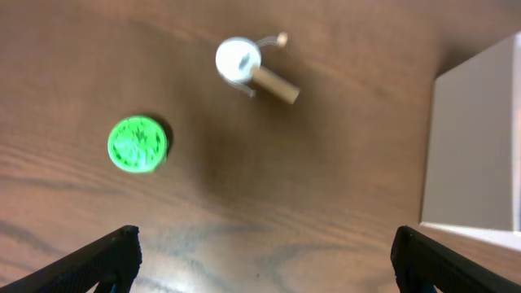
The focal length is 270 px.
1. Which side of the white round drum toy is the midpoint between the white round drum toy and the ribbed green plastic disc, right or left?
left
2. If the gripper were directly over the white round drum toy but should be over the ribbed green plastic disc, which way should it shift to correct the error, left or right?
left
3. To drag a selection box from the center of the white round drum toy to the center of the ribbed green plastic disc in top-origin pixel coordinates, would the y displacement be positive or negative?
positive
